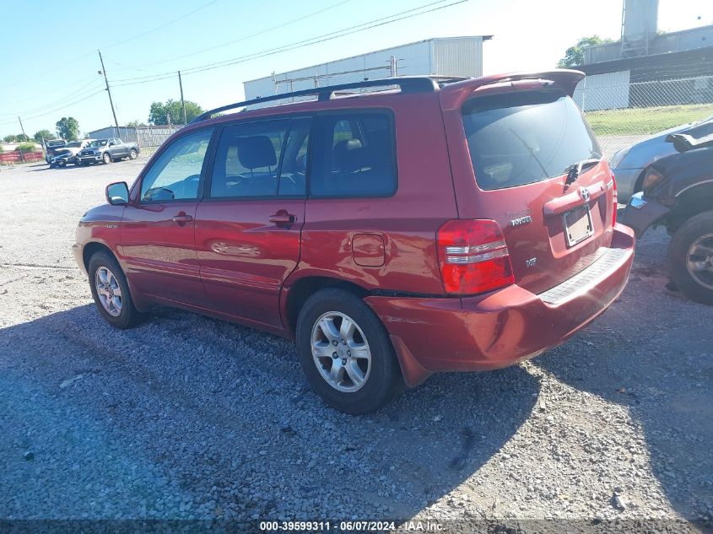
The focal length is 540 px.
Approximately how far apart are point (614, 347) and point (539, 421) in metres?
1.25

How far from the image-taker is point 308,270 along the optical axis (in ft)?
11.1

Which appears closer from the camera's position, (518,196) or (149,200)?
(518,196)

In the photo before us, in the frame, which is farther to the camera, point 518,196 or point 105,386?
point 105,386

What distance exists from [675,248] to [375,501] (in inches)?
142

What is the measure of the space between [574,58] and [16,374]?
7771cm

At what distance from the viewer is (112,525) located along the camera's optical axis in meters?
2.62

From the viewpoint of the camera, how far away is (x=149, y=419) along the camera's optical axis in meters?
3.55

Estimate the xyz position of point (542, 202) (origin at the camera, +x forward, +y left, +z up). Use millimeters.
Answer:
(3010, -1031, 361)

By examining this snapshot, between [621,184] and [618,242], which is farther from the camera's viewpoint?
[621,184]

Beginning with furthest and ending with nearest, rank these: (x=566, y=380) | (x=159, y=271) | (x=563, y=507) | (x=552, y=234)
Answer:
(x=159, y=271) → (x=566, y=380) → (x=552, y=234) → (x=563, y=507)

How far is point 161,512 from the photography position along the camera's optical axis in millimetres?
2676

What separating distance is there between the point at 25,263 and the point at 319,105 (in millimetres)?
7027

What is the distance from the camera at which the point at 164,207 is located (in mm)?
4512

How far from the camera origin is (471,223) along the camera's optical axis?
2748 mm

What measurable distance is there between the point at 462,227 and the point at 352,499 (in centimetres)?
147

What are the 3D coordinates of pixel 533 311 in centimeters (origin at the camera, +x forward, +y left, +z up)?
(284, -93, -23)

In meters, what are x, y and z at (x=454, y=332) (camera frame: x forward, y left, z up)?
(2.82, -0.51, -0.34)

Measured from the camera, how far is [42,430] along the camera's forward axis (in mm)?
3514

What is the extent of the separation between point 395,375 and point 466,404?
602mm

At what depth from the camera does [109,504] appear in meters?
2.76

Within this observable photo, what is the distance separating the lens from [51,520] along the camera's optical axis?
268 cm

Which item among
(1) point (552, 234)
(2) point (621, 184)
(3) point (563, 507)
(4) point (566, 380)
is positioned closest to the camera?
(3) point (563, 507)
